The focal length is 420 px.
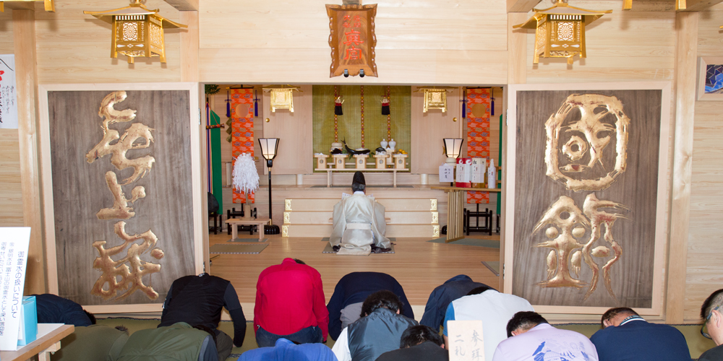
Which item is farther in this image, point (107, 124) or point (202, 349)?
point (107, 124)

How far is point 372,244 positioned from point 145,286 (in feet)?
9.80

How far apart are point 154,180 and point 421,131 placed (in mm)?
6184

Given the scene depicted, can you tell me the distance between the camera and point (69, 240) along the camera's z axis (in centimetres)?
342

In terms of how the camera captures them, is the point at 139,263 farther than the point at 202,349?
Yes

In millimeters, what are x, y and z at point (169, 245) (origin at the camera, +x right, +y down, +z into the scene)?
(-1562, 527, 3408)

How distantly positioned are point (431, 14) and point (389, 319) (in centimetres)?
249

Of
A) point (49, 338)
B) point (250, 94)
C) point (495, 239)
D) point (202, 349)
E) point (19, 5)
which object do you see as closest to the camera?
point (49, 338)

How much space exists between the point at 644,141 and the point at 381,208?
350cm

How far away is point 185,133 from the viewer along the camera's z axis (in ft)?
11.0

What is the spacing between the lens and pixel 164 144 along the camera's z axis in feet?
11.0

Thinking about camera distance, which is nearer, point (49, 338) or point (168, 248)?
point (49, 338)

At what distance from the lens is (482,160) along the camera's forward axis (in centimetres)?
668

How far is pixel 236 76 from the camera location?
132 inches

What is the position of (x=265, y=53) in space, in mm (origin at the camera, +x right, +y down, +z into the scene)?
(-766, -1021, 3350)

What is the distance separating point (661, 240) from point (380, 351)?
2.78m

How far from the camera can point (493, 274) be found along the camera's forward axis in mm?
4410

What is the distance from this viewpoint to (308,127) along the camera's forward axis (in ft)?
28.0

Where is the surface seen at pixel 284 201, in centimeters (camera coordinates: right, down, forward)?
(-130, 35, 708)

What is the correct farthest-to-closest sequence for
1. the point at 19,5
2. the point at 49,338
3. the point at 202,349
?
the point at 19,5, the point at 202,349, the point at 49,338

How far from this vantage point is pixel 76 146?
132 inches

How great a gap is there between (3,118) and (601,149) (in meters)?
4.70

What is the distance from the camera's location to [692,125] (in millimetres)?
3271
